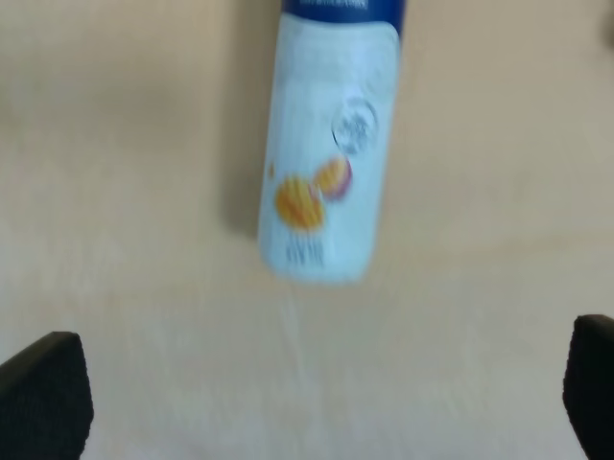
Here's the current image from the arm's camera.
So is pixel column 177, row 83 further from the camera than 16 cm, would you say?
Yes
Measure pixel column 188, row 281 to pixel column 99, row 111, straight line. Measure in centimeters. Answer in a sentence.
Measured in 3D, the distance from pixel column 188, row 281 to pixel column 99, row 111 is 8.8 cm.
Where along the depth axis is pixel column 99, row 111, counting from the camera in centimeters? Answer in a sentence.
Looking through the camera, pixel column 99, row 111 is about 26.5 cm away.
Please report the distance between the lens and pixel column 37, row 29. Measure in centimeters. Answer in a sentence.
Looking through the camera, pixel column 37, row 29 is about 25.6 cm away.
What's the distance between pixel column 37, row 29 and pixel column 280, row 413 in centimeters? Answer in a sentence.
The straight-line distance between pixel column 37, row 29 and pixel column 280, row 413 is 21.3 cm.
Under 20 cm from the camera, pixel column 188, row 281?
No
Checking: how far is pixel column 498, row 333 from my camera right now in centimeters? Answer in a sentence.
The camera sees pixel column 498, row 333 at a depth of 28.4 cm.
